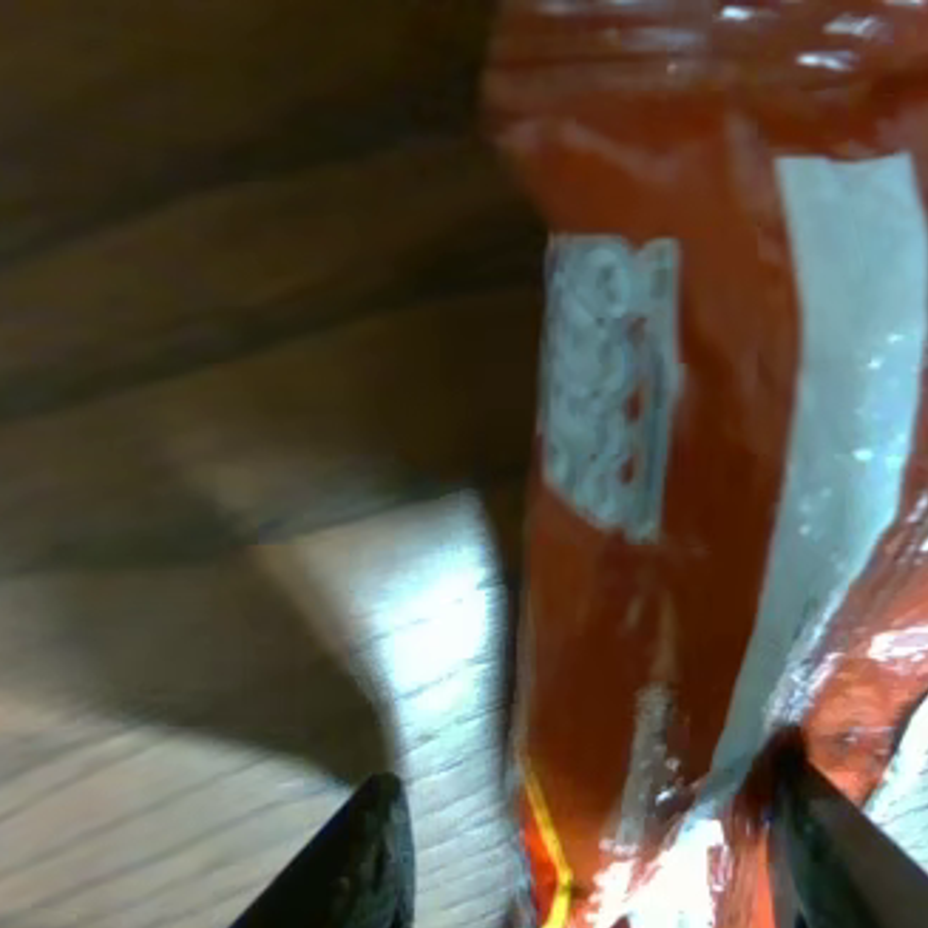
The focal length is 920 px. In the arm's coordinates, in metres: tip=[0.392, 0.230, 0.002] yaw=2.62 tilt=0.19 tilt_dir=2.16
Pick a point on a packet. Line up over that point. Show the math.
Packet: pixel (849, 183)
Going straight down, the gripper lands at: (565, 844)
Error right in the image: about 0.020 m
Error up in the image: about 0.065 m
Image right, in the arm's axes = (cos(yaw), sin(yaw)) = (cos(2.62), sin(2.62)) = (-0.867, 0.498)
Image up, in the arm's axes = (-sin(yaw), cos(yaw)) = (-0.498, -0.867)
Move = error right * image right + error up * image up = 0.020 * (-0.867, 0.498) + 0.065 * (-0.498, -0.867) = (-0.050, -0.046) m
Target = tip + move = (0.392, 0.230) + (-0.050, -0.046) = (0.342, 0.184) m
Distance to move = sqrt((-0.050)^2 + (-0.046)^2) = 0.068 m
Lined up to begin with (within 0.02 m)? 0.068 >= 0.02, so no
